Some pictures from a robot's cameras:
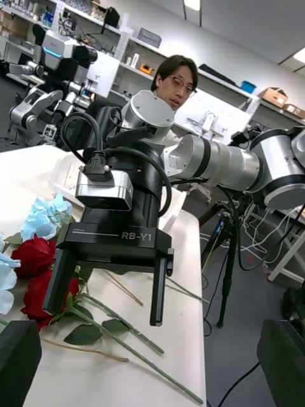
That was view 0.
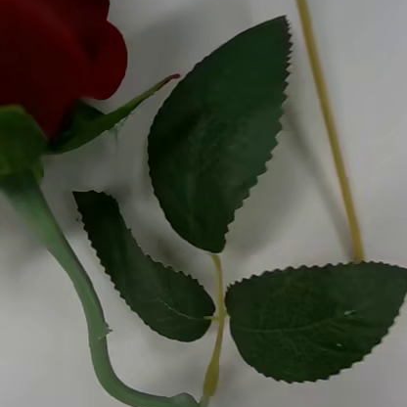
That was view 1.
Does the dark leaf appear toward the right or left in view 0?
left

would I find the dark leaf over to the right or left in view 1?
right

